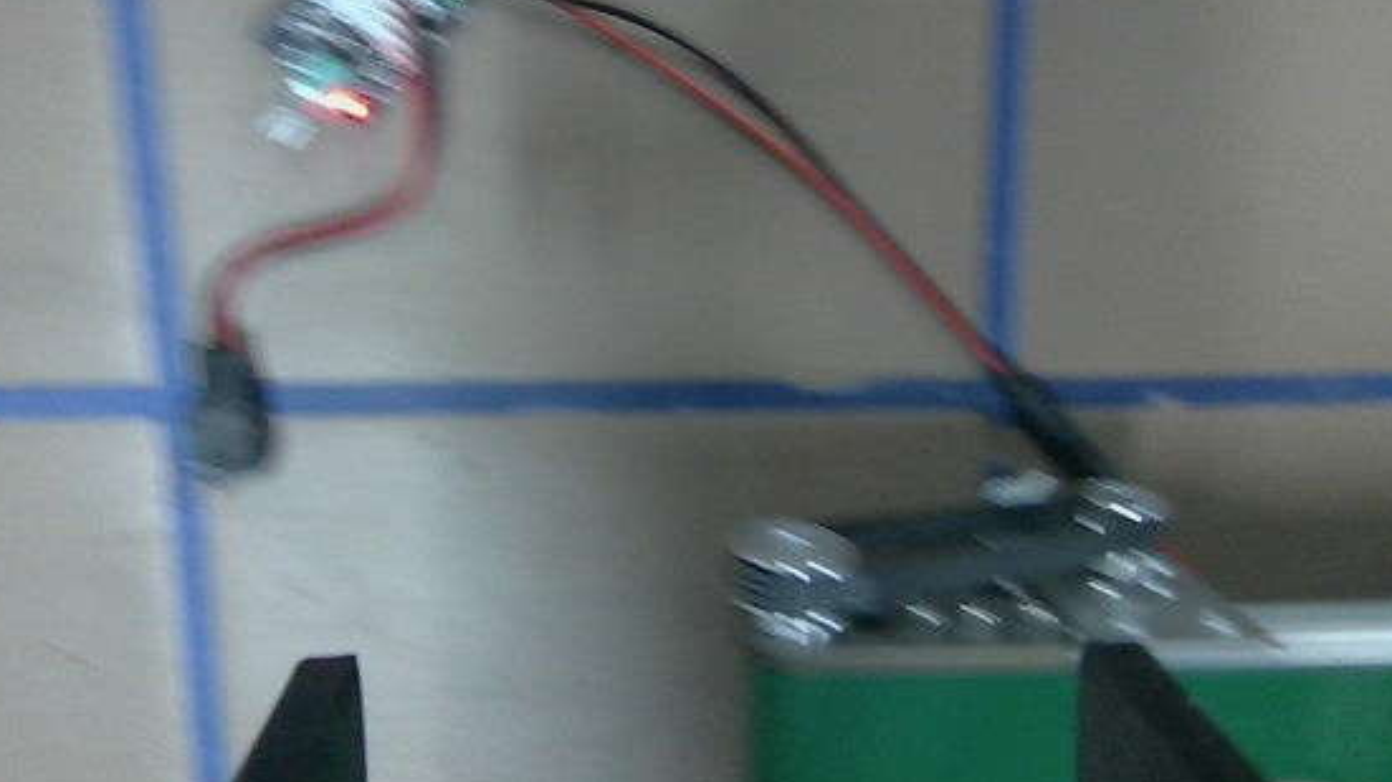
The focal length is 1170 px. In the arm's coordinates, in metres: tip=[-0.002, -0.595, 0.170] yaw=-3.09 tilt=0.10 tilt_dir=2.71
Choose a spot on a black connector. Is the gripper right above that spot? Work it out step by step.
Black connector: pixel (234, 441)
Where the gripper would land: (612, 355)
Error right in the image ≈ -0.106 m
Error up in the image ≈ -0.017 m
Image right, in the arm's axes = (cos(yaw), sin(yaw)) = (cos(-3.09), sin(-3.09)) = (-0.999, -0.052)
Image up, in the arm's axes = (-sin(yaw), cos(yaw)) = (0.052, -0.999)
Move = error right × image right + error up × image up = -0.106 × (-0.999, -0.052) + (-0.017) × (0.052, -0.999) = (0.105, 0.022) m
Goal = tip + move = (-0.002, -0.595) + (0.105, 0.022) = (0.103, -0.573) m
Distance to move = √(0.105² + 0.022²) = 0.107 m
Lined up (within 0.02 m)? 0.107 ≥ 0.02, so no
